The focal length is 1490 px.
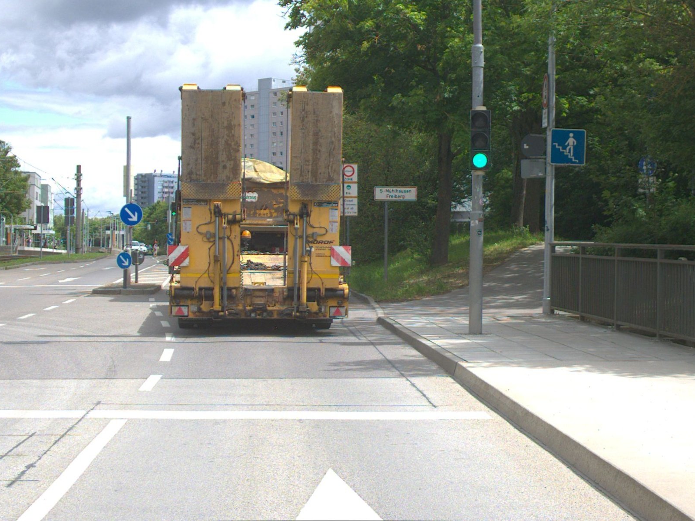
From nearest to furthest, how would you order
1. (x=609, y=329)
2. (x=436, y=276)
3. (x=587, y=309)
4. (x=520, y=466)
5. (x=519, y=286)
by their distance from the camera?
(x=520, y=466) < (x=609, y=329) < (x=587, y=309) < (x=519, y=286) < (x=436, y=276)

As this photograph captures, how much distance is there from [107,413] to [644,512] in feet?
19.2

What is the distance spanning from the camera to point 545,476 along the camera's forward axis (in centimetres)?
952

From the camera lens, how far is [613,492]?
28.7 ft

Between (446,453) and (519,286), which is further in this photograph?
(519,286)

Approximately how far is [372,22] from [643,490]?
26692 mm

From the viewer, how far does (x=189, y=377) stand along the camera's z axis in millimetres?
15646

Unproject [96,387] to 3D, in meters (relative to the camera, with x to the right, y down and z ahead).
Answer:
(-2.46, 1.24, 14.58)

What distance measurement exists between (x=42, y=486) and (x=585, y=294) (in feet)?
49.6

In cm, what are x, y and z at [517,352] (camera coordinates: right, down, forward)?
(198, 106, 1733)

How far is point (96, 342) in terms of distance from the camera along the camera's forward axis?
19639 mm

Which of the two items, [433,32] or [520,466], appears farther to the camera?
[433,32]

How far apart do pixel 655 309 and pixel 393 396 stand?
20.2 ft

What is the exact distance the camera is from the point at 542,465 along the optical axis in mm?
9983

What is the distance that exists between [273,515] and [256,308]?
12.4m

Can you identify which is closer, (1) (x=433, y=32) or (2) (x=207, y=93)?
(2) (x=207, y=93)

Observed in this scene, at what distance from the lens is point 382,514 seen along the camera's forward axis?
8.18m

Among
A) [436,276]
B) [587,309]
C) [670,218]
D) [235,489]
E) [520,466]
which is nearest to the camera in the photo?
[235,489]

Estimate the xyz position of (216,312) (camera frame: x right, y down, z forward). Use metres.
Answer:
(-1.80, 0.71, 20.39)

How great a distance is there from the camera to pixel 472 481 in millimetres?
9353

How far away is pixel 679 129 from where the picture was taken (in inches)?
809

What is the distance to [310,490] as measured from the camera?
29.4 feet

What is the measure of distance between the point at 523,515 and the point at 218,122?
498 inches
